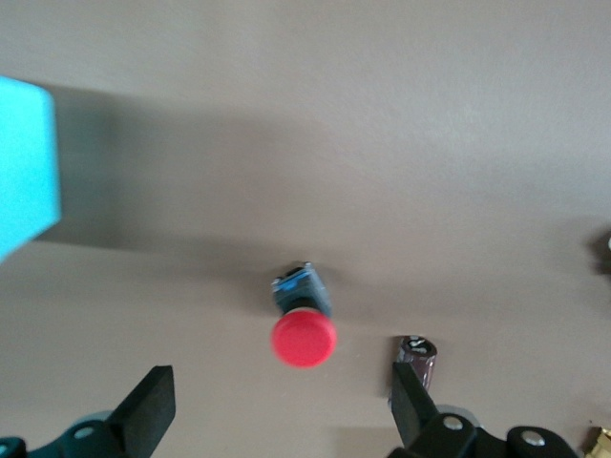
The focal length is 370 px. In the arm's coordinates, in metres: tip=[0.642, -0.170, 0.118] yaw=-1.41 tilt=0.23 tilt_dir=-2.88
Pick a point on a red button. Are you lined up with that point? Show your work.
Red button: at (304, 336)
Spot straight below the gripper: (289, 284)
Gap right in the image ≈ 0.010 m
Gap up in the image ≈ -0.016 m
Image right, in the arm's axes = (cos(yaw), sin(yaw)) = (cos(-1.41), sin(-1.41)) = (0.160, -0.987)
Image up, in the arm's axes = (-sin(yaw), cos(yaw)) = (0.987, 0.160)
Move = gap right · image right + gap up · image up = 0.010 · (0.160, -0.987) + (-0.016) · (0.987, 0.160) = (-0.014, -0.012) m
New position = tip + move = (0.642, -0.170) + (-0.014, -0.012) = (0.628, -0.182) m
Distance to move = √((-0.014)² + (-0.012)²) = 0.018 m
Lined up (within 0.02 m)? 0.018 < 0.02, so yes
